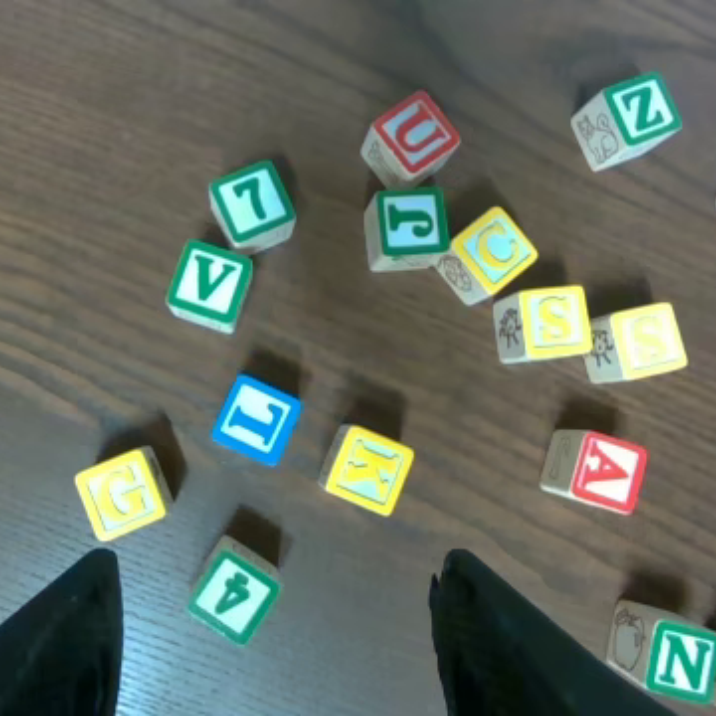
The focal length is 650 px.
- How far to the side of the end effector does the yellow cube at (124, 494) lie? [cm]
= left: 6.1
- How far does the hand need to go straight ahead to be even with the yellow cube at (124, 494)? [cm] Digits only.
= 14.4
